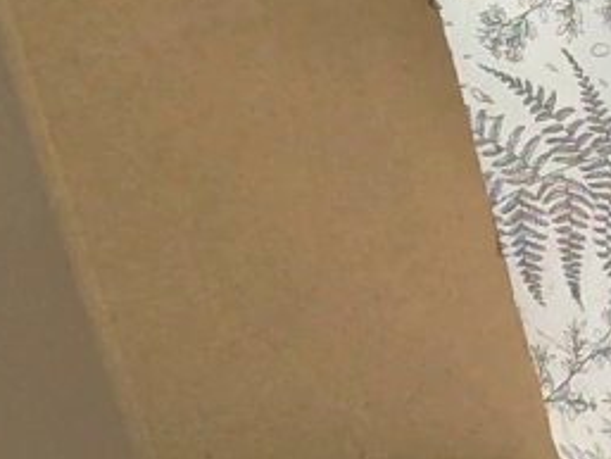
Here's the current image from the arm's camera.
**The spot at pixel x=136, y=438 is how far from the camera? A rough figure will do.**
Maybe 5 in.

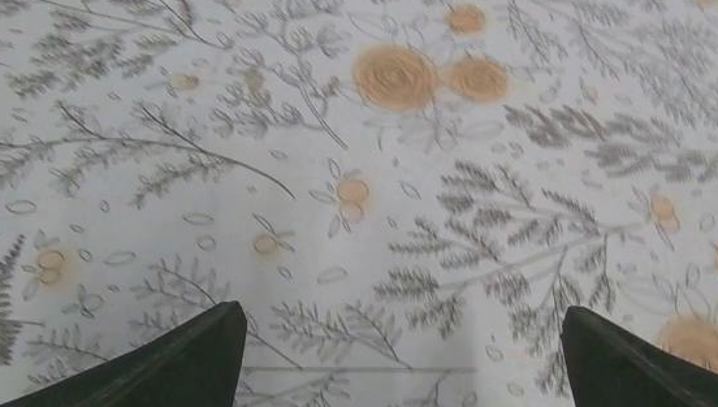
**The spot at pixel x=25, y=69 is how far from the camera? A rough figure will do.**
Maybe 10 in.

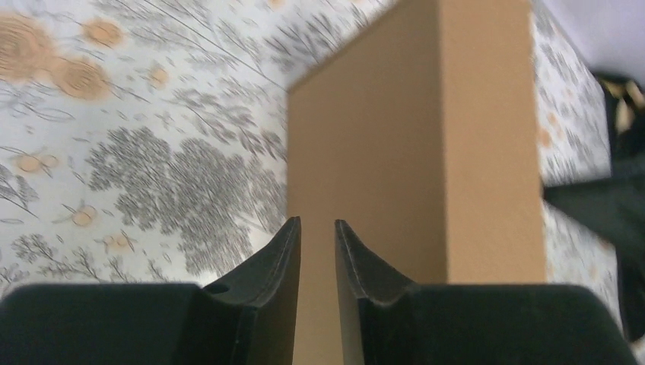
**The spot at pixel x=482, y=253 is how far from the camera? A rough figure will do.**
Maybe 6 in.

